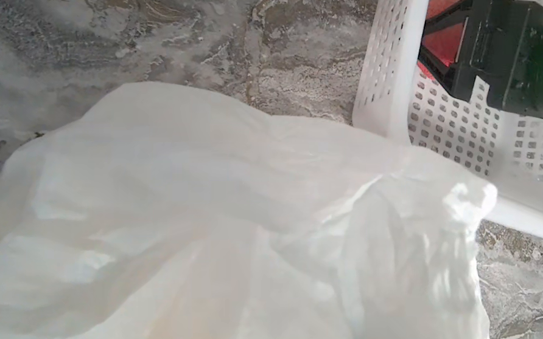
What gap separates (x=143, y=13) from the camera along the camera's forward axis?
0.264m

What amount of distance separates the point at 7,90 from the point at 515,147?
400mm

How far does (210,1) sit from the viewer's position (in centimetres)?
27.7

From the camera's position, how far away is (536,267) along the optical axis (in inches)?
16.59

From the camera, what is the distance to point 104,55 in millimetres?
259

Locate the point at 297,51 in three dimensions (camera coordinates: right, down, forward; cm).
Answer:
(2.1, -8.2, 30.1)

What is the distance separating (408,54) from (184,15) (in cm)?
14.2

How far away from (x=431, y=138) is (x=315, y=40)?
0.136 m

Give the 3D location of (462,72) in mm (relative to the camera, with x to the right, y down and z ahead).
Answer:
(128, -62, 251)

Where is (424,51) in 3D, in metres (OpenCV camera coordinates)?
(0.107, -0.079, 0.268)

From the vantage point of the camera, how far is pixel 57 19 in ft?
0.822

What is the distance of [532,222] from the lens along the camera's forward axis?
277 mm

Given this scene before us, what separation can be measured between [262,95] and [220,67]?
0.106 ft

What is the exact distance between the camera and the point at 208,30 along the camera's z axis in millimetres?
278

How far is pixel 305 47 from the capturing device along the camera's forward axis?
0.992 ft

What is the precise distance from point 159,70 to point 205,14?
0.045 metres

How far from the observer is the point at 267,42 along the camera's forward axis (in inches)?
11.48
